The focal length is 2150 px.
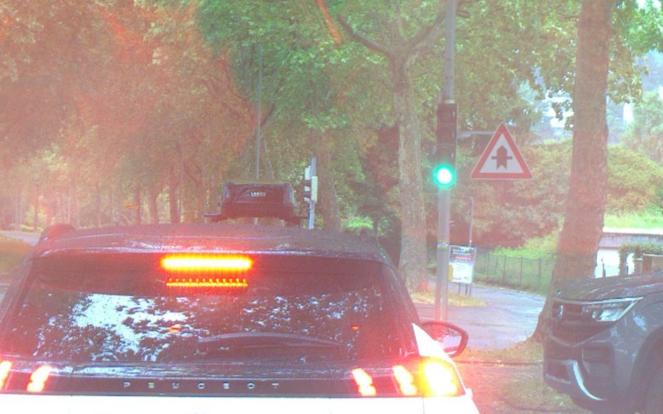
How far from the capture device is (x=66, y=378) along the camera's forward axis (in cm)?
603

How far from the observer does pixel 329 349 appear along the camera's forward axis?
5.99 m

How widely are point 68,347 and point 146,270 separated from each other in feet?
1.04

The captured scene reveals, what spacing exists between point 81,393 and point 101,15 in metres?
69.5

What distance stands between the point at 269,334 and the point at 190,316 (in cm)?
23

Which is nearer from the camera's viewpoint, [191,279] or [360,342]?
[360,342]

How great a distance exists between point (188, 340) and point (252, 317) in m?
0.19

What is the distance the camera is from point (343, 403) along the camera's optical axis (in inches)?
234

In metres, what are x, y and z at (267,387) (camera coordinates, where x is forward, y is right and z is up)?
(5.96, -0.18, -0.50)

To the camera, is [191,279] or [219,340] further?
[191,279]

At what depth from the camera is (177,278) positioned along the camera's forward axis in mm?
6240

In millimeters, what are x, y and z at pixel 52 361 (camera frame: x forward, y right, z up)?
(6093, -794, -435)

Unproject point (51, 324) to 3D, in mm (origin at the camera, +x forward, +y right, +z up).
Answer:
(5984, -781, -325)

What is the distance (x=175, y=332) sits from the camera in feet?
19.6

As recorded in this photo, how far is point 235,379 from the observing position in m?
5.95

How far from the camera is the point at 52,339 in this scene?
6066 mm

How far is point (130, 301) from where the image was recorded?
19.6 feet

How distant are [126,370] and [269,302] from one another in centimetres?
44

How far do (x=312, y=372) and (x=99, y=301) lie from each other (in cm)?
63

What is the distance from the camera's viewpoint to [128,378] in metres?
6.01
